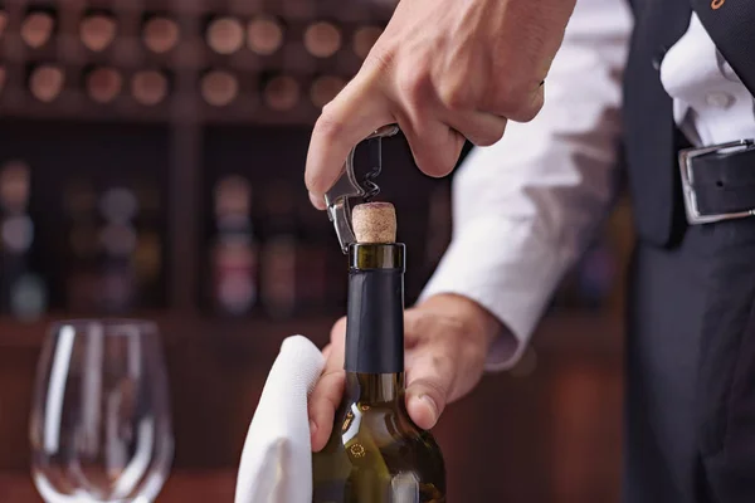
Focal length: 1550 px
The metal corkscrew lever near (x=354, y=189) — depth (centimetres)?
85.2
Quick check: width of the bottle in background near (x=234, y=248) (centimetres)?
8.5
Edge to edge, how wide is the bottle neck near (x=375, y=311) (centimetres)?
2.9
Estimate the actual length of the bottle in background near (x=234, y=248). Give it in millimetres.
263
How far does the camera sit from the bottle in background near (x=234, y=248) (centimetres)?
288.4
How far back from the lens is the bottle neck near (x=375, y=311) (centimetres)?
82.1
